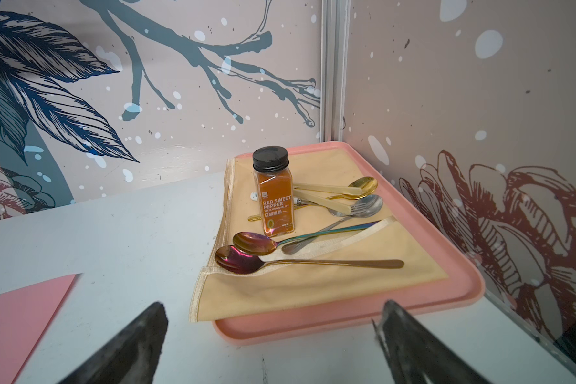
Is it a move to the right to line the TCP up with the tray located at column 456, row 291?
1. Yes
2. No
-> 1
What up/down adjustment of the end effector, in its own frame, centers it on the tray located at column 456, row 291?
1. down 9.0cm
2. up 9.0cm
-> 1
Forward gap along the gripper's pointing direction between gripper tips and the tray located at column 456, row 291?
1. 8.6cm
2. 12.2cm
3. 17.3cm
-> 1
